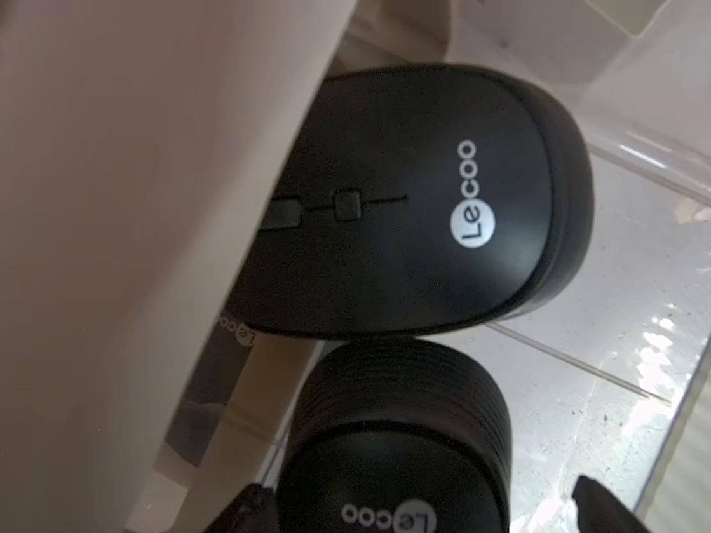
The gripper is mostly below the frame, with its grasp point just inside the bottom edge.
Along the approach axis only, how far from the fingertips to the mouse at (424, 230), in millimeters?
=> approx. 24 millimetres
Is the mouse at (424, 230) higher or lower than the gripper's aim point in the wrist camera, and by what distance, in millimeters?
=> up 53 millimetres
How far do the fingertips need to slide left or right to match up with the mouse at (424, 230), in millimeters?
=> right 1 millimetre
